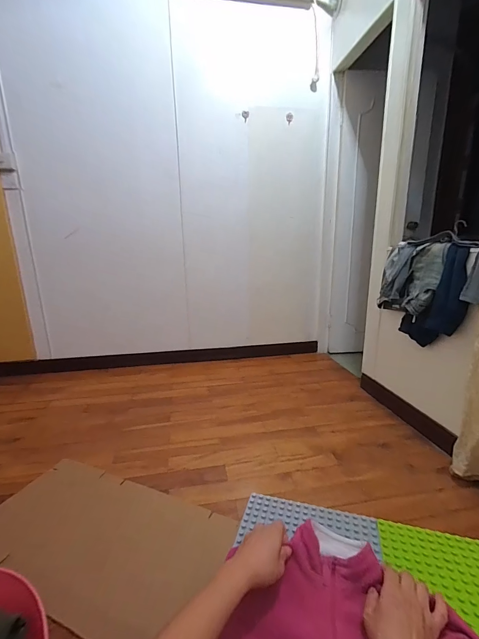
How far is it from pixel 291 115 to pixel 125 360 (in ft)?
6.36

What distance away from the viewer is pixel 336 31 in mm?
1761

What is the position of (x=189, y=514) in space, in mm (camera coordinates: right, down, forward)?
(-162, 635, 980)

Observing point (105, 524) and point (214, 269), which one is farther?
point (214, 269)

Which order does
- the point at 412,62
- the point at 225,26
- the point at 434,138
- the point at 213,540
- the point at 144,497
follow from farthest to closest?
the point at 434,138, the point at 225,26, the point at 412,62, the point at 144,497, the point at 213,540

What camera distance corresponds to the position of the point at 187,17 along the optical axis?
1646mm

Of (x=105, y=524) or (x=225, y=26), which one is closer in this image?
(x=105, y=524)

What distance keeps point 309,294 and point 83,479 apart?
5.714 ft

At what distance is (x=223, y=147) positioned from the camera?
6.172 ft

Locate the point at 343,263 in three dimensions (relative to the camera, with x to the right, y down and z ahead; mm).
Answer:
(719, -388, 2121)

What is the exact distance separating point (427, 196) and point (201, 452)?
2.21 m

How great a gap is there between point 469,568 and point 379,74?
87.65 inches

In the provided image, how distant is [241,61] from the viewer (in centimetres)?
179.2

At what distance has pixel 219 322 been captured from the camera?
2.30 meters

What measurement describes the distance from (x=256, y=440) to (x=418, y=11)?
1857 mm

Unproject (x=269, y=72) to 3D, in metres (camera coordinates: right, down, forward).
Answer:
(0.180, -1.454, 1.830)

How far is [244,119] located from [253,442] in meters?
1.82

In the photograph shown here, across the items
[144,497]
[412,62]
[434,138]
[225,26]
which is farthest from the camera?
[434,138]

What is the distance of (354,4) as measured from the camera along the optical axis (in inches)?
64.73

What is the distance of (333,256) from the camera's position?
2129 millimetres

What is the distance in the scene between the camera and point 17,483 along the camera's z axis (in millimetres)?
1150

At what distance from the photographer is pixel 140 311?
228.4 centimetres

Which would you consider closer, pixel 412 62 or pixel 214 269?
pixel 412 62
